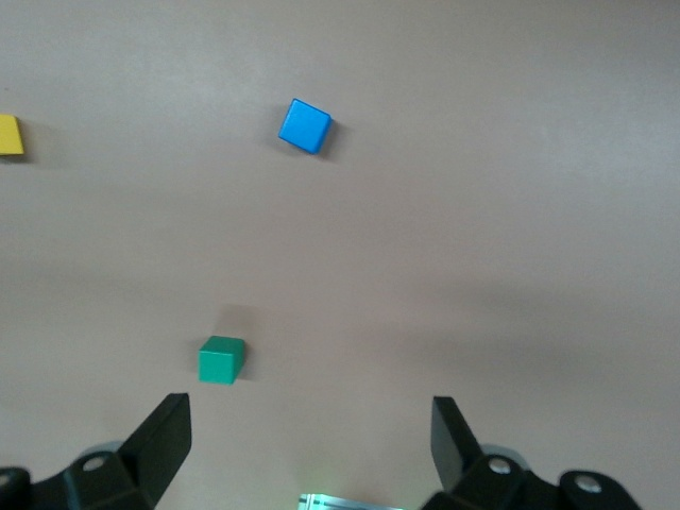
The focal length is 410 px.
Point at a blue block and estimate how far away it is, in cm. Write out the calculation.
Position in the image: (305, 126)
Edges: (286, 118), (326, 136)
Apparent size = sqrt((326 - 286)**2 + (136 - 118)**2) = 44 px
Real size ~ 5.1 cm
Distance = focal length * real size / apparent size = 410 * 5.1 / 44 = 47.5 cm
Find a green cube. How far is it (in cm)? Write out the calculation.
Position in the image: (220, 356)
Edges: (218, 382), (223, 337)
Apparent size = sqrt((223 - 218)**2 + (382 - 337)**2) = 45 px
Real size ~ 6.4 cm
Distance = focal length * real size / apparent size = 410 * 6.4 / 45 = 58.3 cm
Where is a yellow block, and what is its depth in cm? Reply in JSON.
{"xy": [11, 137], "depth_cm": 54.4}
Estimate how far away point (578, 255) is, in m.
0.562
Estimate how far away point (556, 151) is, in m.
0.533
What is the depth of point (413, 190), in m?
0.553
